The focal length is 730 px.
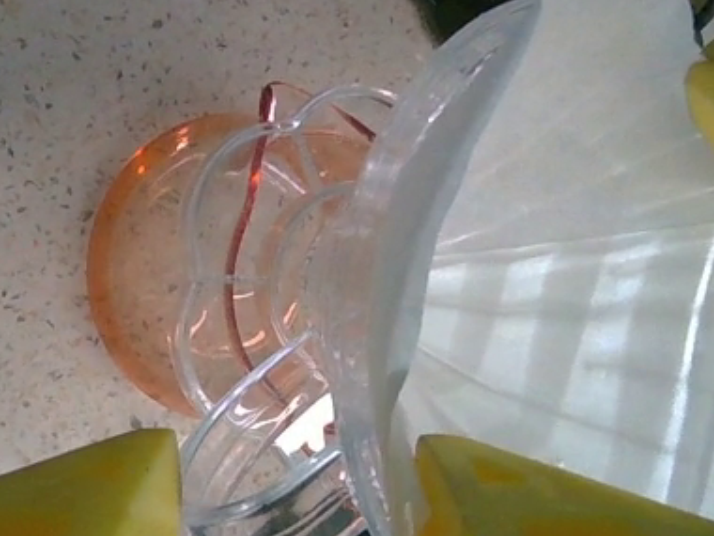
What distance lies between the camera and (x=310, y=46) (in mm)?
275

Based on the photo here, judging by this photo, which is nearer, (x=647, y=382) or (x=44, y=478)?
(x=44, y=478)

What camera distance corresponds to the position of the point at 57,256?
23.0cm

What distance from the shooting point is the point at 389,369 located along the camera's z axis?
0.097 metres

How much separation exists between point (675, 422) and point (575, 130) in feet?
0.224

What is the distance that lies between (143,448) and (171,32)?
0.196 m

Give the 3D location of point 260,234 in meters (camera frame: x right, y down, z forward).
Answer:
(-0.035, -0.012, 0.265)

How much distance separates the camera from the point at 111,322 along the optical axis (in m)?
0.240

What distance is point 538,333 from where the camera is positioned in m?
0.169

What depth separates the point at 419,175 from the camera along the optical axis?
10.0 centimetres

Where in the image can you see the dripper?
(333,298)

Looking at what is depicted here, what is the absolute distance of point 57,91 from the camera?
0.741 ft

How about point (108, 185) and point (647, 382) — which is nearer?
point (647, 382)

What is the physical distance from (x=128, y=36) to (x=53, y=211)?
0.212 ft

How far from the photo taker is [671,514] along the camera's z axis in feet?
0.241

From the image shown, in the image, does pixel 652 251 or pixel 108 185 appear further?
pixel 108 185

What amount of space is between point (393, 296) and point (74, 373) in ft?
0.567

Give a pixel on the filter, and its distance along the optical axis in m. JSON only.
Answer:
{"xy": [605, 281], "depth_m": 0.164}

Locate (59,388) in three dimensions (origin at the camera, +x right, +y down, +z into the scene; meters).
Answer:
(-0.097, 0.039, 0.234)
